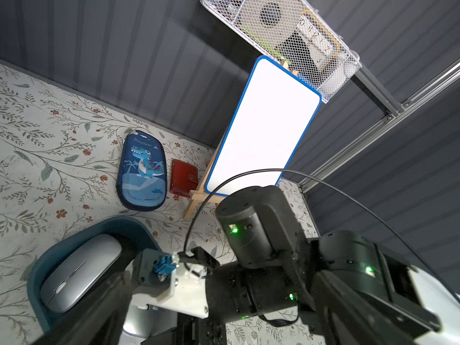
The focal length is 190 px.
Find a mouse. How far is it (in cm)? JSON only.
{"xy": [88, 262], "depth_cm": 29.2}
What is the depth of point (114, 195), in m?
0.425
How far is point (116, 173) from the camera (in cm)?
45.7
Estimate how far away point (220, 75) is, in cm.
57.3
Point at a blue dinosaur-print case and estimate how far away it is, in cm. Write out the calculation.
Location: (142, 181)
Endpoints: (119, 168), (166, 173)
Apparent size = √((166 - 119)² + (173 - 168)²) = 47 px
True size ≈ 10.8 cm
Distance from the camera = focal length · true size / apparent size = 190 · 10.8 / 47 = 43.7 cm
